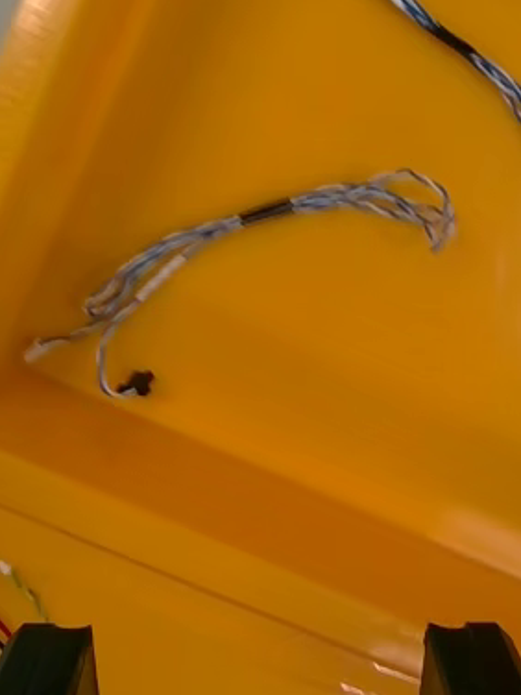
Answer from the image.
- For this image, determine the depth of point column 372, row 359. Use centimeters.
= 27.6
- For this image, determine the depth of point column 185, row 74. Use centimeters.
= 25.4
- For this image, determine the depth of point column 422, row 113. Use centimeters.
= 25.9
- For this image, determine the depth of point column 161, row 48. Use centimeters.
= 25.2
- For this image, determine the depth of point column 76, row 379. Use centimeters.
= 27.2
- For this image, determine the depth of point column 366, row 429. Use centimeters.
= 28.1
